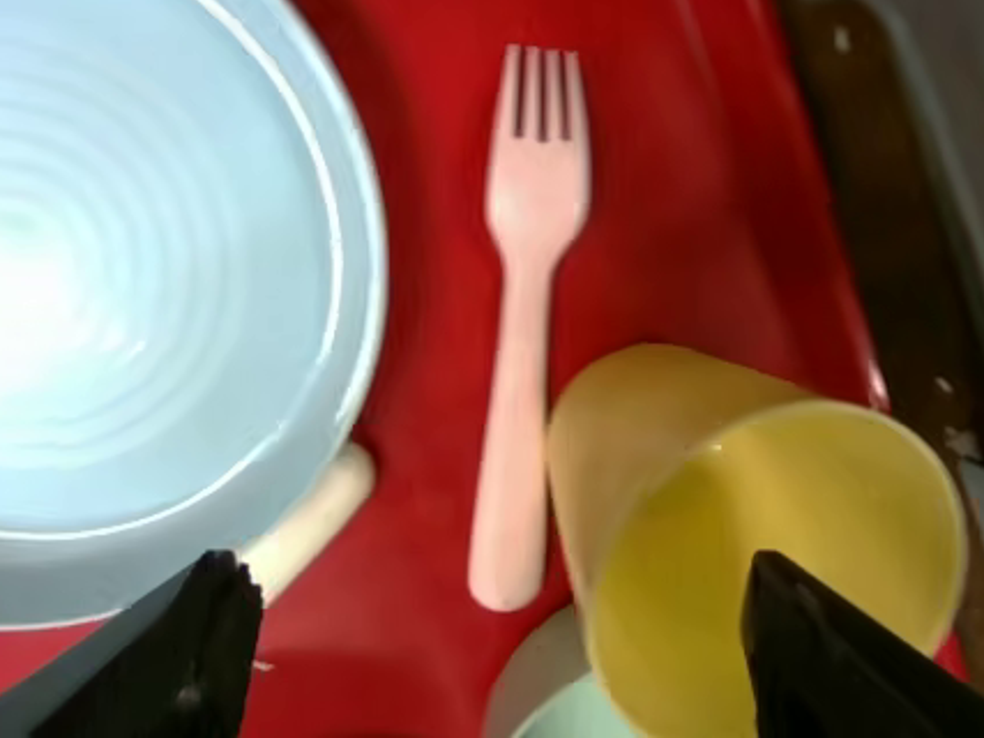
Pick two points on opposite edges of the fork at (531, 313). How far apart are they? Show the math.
True span ≈ 15.6 cm
Edges: (517, 606), (545, 51)
Span in pixels = √((545 − 517)² + (606 − 51)²) = 556 px
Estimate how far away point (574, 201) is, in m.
0.189
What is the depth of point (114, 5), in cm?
17.1
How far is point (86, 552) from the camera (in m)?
0.199
